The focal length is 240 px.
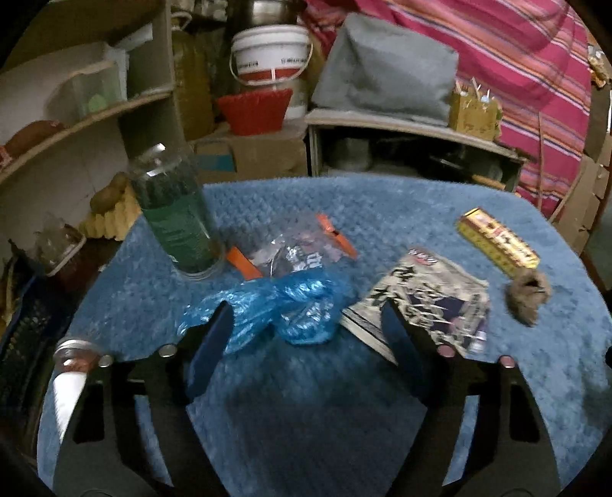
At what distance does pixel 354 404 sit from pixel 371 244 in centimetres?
16.0

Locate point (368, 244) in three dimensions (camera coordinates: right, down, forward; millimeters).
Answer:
(65, 1, 241)

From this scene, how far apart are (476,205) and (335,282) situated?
0.948 ft

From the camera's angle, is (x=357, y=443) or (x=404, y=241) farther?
(x=404, y=241)

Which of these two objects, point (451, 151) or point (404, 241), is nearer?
point (404, 241)

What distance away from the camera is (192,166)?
152mm

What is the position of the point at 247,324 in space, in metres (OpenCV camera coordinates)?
(-0.040, 0.055, 0.150)

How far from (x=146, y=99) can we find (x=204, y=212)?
0.472 m

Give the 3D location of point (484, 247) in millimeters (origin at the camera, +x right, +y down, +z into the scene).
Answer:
(211, 5, 222)

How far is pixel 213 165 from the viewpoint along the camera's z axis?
1.973 ft

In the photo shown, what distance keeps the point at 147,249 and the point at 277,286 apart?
0.196m

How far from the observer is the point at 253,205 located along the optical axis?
0.296 m

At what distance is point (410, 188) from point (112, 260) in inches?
17.12

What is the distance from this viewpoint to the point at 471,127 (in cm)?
54.0

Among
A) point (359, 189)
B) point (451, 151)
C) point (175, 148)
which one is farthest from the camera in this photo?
point (451, 151)

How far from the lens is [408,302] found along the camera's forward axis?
0.157 m

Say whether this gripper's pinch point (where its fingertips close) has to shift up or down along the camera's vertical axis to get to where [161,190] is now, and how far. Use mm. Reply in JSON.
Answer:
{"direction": "up", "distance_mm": 71}

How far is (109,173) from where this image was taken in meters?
0.527

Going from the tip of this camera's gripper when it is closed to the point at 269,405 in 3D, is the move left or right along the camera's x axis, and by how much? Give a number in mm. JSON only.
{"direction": "left", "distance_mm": 23}

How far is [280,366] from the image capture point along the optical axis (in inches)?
5.86

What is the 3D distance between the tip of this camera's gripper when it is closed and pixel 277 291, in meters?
0.039

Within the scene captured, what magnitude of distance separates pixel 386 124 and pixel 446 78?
0.282m

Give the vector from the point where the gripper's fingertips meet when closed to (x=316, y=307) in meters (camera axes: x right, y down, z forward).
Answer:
(0.007, 0.008, 0.023)

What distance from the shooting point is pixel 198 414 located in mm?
116

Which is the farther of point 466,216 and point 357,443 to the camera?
point 466,216

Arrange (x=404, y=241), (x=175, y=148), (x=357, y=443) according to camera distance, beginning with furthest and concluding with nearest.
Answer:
(x=404, y=241) → (x=175, y=148) → (x=357, y=443)

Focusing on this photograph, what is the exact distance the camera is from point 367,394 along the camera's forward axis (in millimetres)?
130
